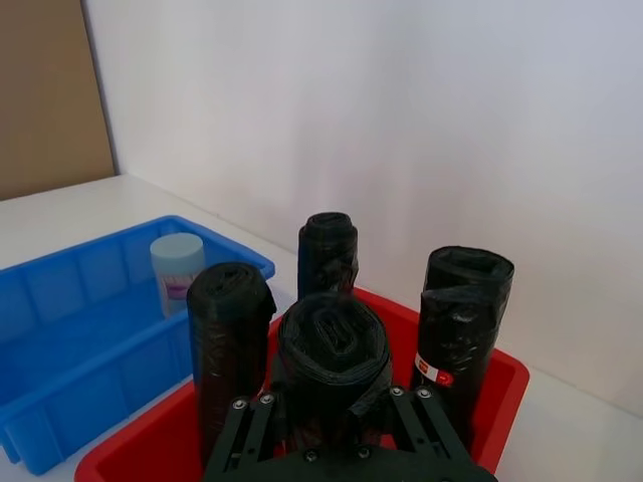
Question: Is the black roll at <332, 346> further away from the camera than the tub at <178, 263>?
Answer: nope

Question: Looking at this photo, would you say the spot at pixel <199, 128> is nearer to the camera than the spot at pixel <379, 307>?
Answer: nope

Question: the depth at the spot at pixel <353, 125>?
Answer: 41.7 cm

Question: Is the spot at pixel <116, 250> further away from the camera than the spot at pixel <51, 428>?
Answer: yep

